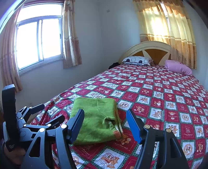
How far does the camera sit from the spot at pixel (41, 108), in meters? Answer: 0.178 m
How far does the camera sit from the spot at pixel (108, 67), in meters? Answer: 2.264 m
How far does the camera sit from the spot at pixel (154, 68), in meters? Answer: 1.144 m
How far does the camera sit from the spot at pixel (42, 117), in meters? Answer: 0.364 m
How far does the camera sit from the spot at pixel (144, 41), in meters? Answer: 1.406 m
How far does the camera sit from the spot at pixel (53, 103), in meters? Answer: 0.488 m
